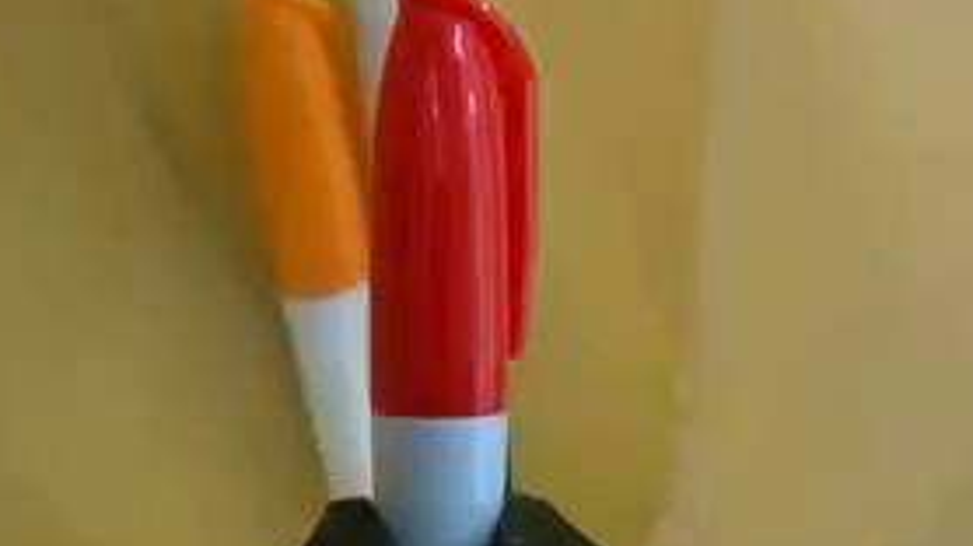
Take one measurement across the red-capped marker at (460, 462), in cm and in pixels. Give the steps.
True span ~ 1.1 cm
Edge pixels: (377, 460), (507, 464)
Span in pixels = sqrt((507 - 377)**2 + (464 - 460)**2) = 130 px
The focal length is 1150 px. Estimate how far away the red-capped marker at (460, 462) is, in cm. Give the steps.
Distance = focal length * true span / span in pixels = 1150 * 1.1 / 130 = 9.7 cm
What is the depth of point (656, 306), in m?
0.172
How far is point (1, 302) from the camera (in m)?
0.147
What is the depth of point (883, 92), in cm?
17.1
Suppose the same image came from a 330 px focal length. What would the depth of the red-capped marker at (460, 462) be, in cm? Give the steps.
Distance = focal length * true span / span in pixels = 330 * 1.1 / 130 = 2.8 cm
